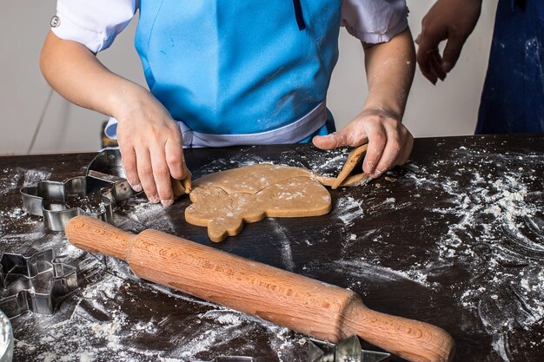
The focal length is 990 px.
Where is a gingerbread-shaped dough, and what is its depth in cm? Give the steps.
Position in the image: (255, 198)
Endpoints: (185, 210), (324, 187)
Apparent span = sqrt((324 - 185)**2 + (210 - 187)**2) = 141 px
Real span ~ 17.0 cm
Distance from the camera = focal length * real span / apparent span = 990 * 17.0 / 141 = 119.4 cm
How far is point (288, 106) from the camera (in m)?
1.384
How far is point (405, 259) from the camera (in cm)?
108.0
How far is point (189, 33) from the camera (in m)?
1.304
